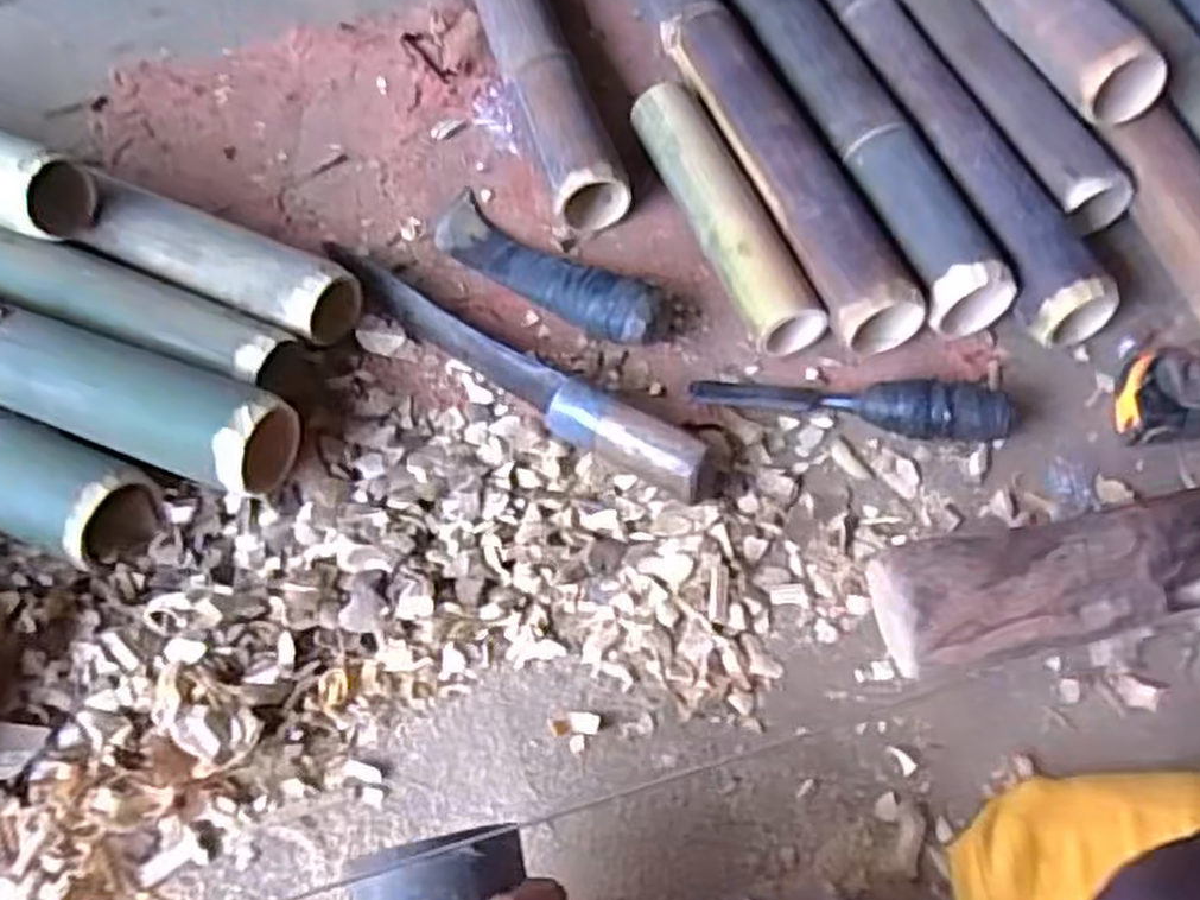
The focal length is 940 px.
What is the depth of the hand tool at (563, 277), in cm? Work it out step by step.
Edge pixels: (440, 217), (667, 331)
Actual size across the view ≈ 17.8 cm
Size in pixels = √((667 - 440)² + (331 - 217)²) = 254 px
Distance from the camera = focal length × actual size / size in pixels = 940 × 17.8 / 254 = 65.9 cm
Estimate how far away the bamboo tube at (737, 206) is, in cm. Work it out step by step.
Edge pixels: (651, 86), (802, 350)
Actual size across the view ≈ 22.0 cm
Size in pixels = √((802 - 651)² + (350 - 86)²) = 304 px
Distance from the camera = focal length × actual size / size in pixels = 940 × 22.0 / 304 = 68.0 cm
